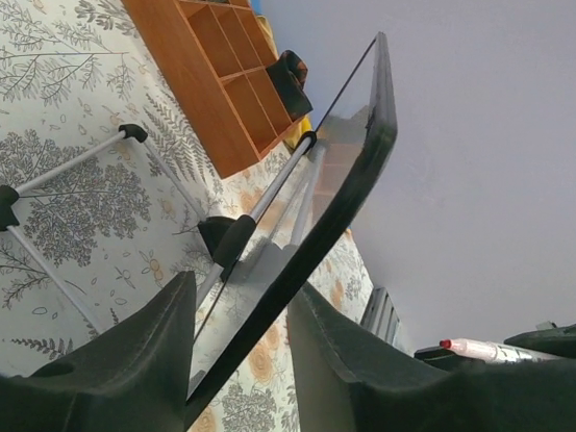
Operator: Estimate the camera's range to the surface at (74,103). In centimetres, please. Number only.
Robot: 30.6
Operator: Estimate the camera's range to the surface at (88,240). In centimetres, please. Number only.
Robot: 27.1
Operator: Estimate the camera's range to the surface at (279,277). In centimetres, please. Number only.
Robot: 10.2
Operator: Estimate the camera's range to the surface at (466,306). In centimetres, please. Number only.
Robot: 90.3
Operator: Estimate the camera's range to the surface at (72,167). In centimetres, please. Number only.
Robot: 28.2
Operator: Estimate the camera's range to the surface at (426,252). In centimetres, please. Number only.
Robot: 90.0
